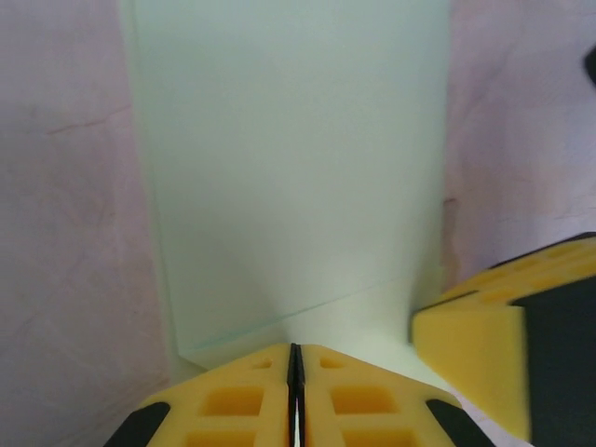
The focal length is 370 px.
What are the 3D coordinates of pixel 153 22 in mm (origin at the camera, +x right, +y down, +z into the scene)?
(-26, -38, 68)

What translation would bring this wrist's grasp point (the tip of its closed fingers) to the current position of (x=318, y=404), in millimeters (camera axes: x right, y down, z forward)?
(3, -5, -31)

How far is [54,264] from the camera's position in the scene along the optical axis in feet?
0.207

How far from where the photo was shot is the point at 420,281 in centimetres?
12.5

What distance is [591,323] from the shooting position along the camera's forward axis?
8.4 cm

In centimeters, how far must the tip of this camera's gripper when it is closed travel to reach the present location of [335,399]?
2.5

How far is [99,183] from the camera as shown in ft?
0.215

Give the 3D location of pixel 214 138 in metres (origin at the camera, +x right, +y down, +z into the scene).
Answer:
(-0.016, -0.018, 0.077)

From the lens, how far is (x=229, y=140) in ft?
0.260

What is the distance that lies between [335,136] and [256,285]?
0.043 meters

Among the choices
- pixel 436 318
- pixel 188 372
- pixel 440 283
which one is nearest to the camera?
pixel 188 372

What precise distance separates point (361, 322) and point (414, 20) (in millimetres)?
92

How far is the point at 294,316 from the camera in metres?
0.095

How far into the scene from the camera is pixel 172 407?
0.202ft

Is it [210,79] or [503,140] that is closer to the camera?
[210,79]

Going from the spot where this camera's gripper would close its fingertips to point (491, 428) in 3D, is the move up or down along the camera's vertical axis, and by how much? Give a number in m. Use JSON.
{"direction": "down", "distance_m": 0.060}

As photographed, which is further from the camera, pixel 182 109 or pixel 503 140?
pixel 503 140

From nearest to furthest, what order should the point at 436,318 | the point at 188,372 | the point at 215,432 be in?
the point at 215,432
the point at 188,372
the point at 436,318

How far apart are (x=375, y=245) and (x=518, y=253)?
0.316ft

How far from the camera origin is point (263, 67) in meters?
0.081

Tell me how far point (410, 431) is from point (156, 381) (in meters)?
0.051

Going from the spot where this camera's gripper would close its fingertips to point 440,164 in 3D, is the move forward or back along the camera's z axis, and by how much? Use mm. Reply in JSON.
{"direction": "forward", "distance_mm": 31}

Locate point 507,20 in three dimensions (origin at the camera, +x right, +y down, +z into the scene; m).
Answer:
(0.082, -0.078, 0.138)

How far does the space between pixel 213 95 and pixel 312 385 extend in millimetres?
61

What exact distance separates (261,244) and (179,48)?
45mm

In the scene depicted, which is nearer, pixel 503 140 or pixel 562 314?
pixel 562 314

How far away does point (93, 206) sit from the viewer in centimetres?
6.6
